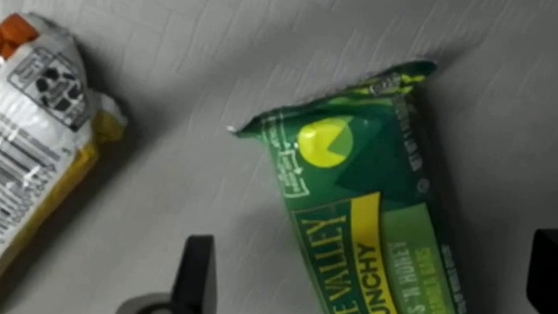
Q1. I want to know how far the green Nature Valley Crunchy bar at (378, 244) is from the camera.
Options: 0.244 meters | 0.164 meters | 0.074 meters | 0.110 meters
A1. 0.164 meters

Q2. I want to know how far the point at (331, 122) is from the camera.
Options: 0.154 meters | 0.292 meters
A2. 0.154 meters

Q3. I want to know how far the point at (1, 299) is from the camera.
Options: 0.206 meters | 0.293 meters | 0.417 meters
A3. 0.206 meters

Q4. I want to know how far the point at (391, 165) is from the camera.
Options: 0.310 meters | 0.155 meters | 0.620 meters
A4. 0.155 meters

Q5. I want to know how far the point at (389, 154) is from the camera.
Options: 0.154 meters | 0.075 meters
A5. 0.154 meters

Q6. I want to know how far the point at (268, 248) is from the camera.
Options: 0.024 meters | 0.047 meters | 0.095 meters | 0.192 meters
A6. 0.192 meters

